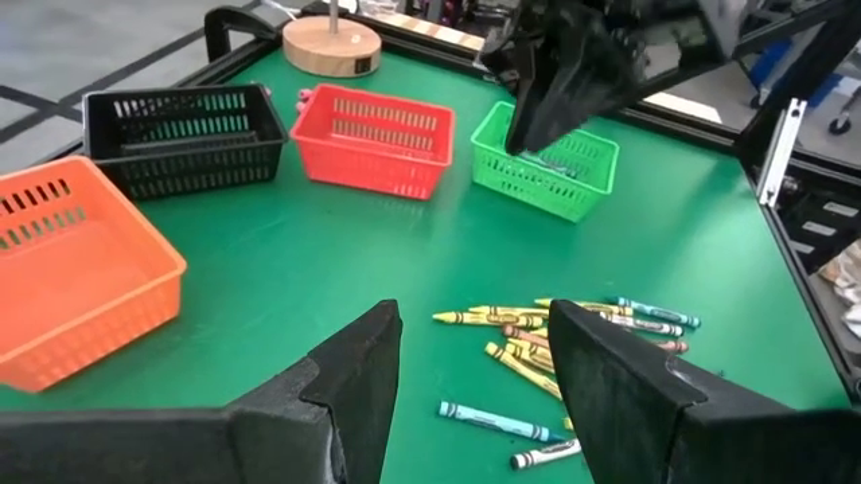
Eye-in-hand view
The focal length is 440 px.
To be in line with the light blue crayon seen at (x=670, y=316), the fingertips should slide twenty-one centimetres right.
Laterally, the yellow-orange crayon seen at (x=498, y=354) lies away from the gripper tips by four centimetres right.
Horizontally, the green basket seen at (x=563, y=195) is offset from the gripper to the right.
To face the yellow-orange crayon seen at (x=498, y=354) head-on, the arm should shift in its camera frame down.
